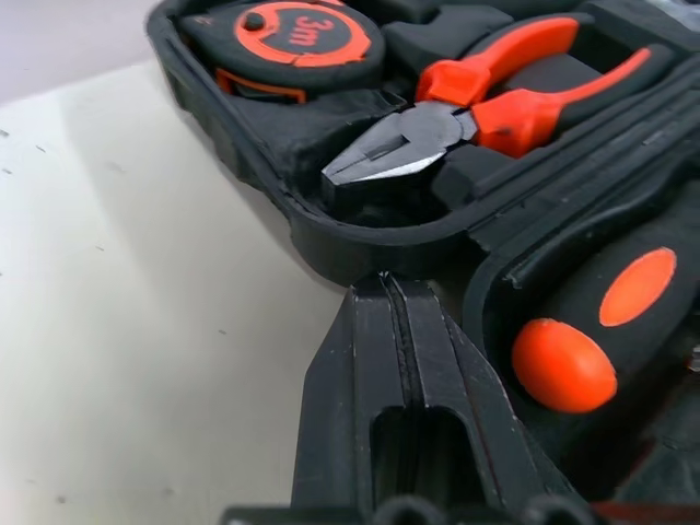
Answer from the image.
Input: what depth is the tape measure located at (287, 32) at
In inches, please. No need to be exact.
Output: The camera is 5 in from the tape measure located at (287, 32).
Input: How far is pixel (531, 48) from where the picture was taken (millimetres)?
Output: It's 149 mm away.
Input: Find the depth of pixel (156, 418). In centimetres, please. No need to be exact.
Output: It's 9 cm away.
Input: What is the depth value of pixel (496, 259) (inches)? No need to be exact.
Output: Maybe 4 in.
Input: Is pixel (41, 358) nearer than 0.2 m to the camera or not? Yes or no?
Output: Yes.
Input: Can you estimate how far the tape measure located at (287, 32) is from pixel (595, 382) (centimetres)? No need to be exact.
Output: My estimate is 13 cm.
